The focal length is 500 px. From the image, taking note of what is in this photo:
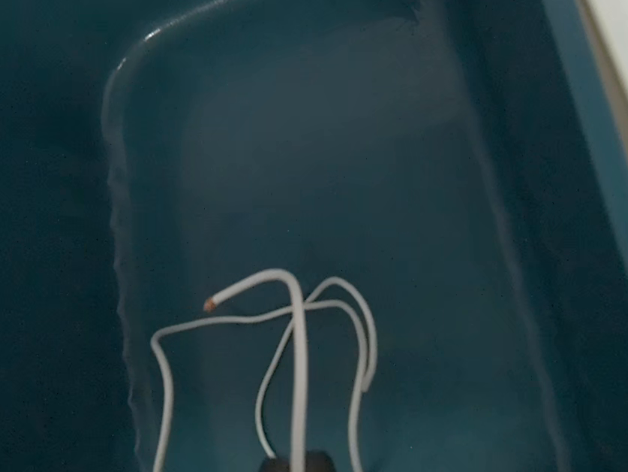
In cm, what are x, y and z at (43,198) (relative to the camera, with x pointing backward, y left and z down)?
(-16.5, 9.1, -1.2)

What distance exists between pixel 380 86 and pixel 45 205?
11.9 centimetres

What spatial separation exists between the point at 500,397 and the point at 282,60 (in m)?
0.12

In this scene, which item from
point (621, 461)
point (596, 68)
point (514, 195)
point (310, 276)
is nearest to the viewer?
point (596, 68)

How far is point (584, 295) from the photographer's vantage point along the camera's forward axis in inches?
4.59

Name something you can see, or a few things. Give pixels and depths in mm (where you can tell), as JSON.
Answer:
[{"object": "single white cable", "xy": [301, 365]}, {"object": "teal bin", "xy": [23, 147], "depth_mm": 161}]

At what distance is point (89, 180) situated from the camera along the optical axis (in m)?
0.18

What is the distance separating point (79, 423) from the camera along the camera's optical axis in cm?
16.2

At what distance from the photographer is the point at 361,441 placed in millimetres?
163

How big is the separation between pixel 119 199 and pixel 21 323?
0.06m

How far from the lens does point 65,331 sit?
164 mm

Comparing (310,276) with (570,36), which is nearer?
(570,36)

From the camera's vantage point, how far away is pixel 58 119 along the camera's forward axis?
0.576ft

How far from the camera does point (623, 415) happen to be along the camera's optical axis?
11.1 cm

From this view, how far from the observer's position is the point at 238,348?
0.18 m

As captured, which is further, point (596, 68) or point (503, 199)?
point (503, 199)

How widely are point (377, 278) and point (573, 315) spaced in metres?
0.06

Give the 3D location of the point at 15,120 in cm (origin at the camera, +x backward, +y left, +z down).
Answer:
(-15.9, 9.9, -3.6)
